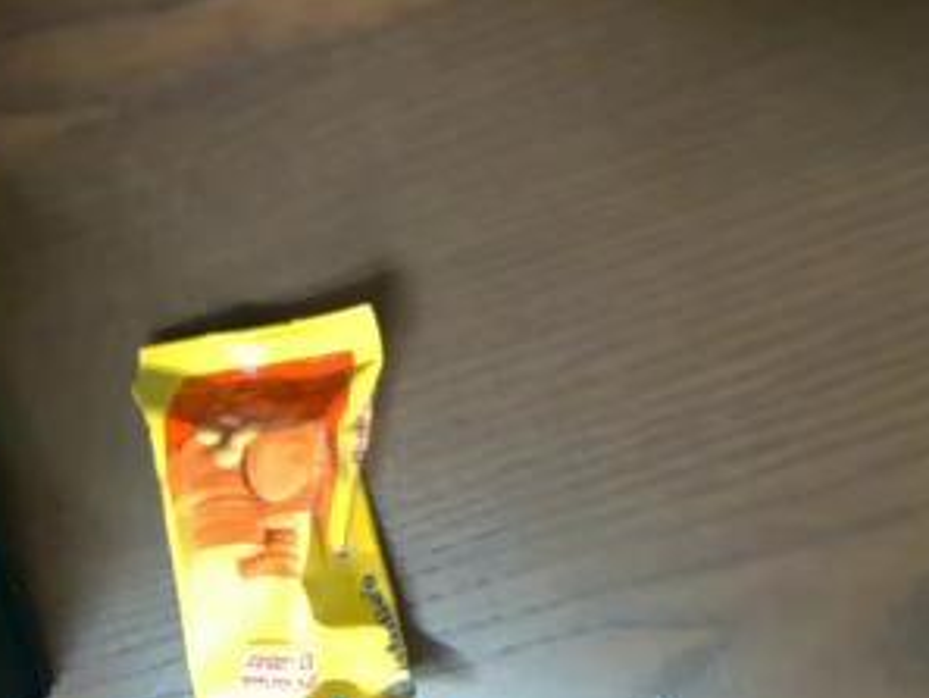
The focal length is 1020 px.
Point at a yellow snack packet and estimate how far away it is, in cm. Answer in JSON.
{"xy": [254, 395], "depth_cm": 24.8}
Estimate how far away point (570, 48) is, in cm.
26.1
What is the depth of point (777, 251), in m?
0.27
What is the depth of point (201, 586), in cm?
24.3
